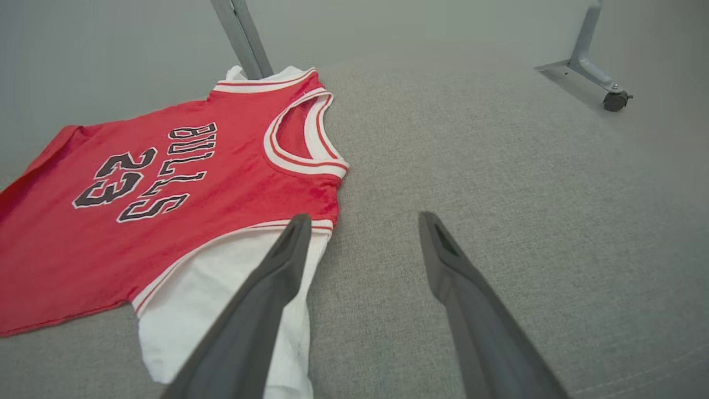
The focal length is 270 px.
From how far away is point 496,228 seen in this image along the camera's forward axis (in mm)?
197

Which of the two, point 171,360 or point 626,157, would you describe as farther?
point 626,157

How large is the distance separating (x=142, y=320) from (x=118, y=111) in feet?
2.585

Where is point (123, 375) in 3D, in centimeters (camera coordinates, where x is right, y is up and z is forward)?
(-15.9, -12.2, 17.8)

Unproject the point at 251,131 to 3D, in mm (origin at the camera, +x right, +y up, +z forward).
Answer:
(-115, 74, 306)

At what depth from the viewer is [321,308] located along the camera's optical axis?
0.183 metres

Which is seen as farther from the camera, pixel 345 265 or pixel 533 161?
pixel 533 161

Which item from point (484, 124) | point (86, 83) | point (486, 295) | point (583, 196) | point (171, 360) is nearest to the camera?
point (486, 295)

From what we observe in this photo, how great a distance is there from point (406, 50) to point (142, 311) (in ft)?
1.449

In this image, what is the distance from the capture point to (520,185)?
0.218 m

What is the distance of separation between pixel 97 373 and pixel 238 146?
0.714ft

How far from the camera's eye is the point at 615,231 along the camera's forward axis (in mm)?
184

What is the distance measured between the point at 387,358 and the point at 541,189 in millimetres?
172

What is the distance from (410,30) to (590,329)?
30.12 inches

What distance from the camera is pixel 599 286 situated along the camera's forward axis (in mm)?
163

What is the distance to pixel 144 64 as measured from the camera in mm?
645

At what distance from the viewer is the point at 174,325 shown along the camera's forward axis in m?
0.180

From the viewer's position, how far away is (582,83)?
2.958 feet

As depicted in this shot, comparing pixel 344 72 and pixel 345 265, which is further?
pixel 344 72

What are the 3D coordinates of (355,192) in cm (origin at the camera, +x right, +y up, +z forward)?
(0.1, 0.5, 23.3)

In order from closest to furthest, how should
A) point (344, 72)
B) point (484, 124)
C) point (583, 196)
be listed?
point (583, 196)
point (484, 124)
point (344, 72)

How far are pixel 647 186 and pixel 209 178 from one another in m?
0.374

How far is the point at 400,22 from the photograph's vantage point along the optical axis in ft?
2.291
